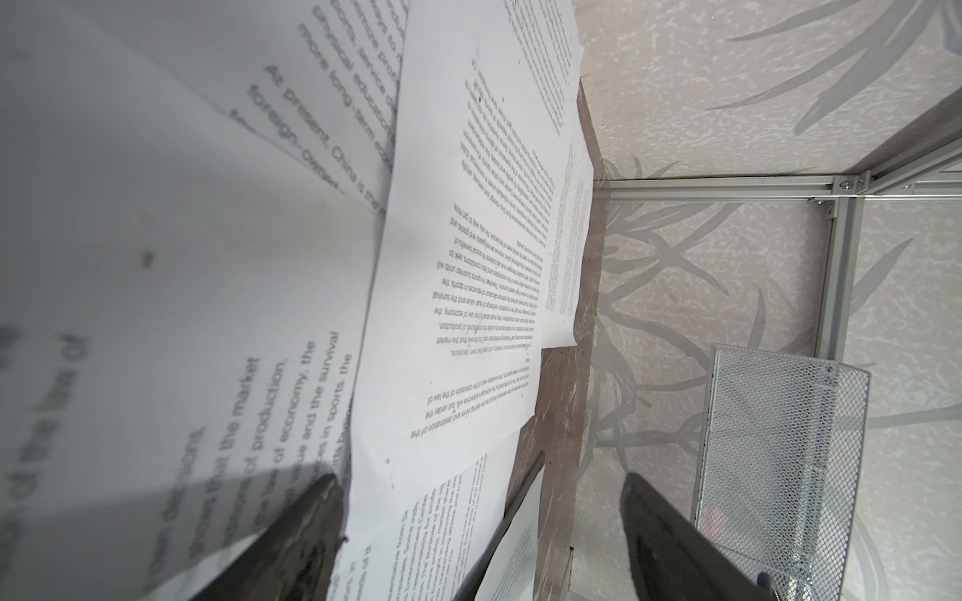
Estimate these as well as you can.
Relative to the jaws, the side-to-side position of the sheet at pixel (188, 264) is 50mm to the left.
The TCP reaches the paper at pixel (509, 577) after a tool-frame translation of 26mm to the right, 224mm down and 88mm forward.
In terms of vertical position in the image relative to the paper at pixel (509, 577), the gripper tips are further up.
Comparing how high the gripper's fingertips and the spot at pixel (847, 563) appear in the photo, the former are higher.
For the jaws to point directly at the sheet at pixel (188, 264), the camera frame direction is up.
